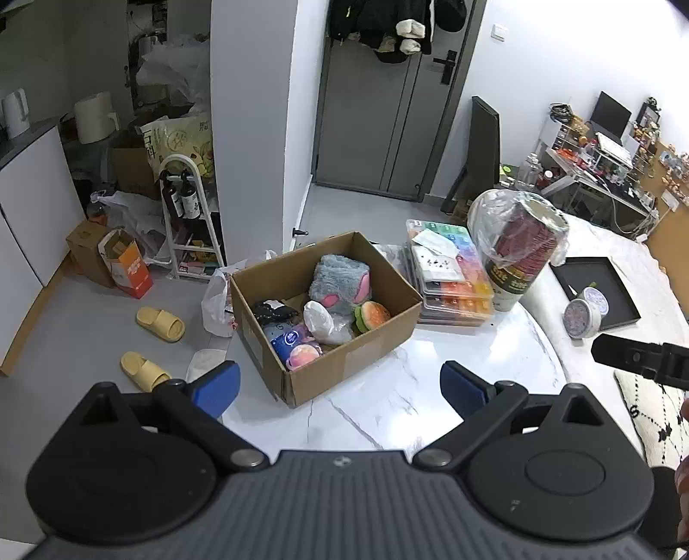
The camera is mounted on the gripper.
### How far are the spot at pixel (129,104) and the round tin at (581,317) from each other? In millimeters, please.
2471 millimeters

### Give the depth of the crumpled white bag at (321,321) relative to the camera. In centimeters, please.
38.6 centimeters

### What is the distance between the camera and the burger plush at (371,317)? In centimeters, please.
43.9 centimeters

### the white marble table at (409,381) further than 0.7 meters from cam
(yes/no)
no

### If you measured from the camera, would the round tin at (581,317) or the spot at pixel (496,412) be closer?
the spot at pixel (496,412)

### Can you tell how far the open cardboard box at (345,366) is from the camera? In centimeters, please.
37.2 centimeters

